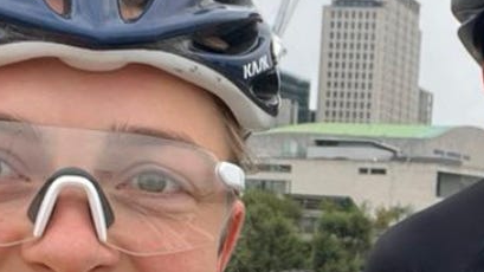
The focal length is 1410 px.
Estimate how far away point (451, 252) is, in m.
0.85
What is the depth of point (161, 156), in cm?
63.8
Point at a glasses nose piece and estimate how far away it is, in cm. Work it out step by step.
Pixel: (53, 193)
Endpoints: (32, 200), (109, 202)
Apparent size = sqrt((109 - 32)^2 + (202 - 200)^2) = 77 px
Actual size ≈ 3.3 cm
Distance from the camera = focal length * actual size / apparent size = 1410 * 3.3 / 77 = 60.4 cm
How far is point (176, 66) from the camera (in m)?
0.64
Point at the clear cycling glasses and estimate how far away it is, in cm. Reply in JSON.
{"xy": [55, 169], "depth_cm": 62.0}
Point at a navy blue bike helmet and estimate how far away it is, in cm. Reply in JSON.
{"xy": [88, 27], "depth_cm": 61.4}
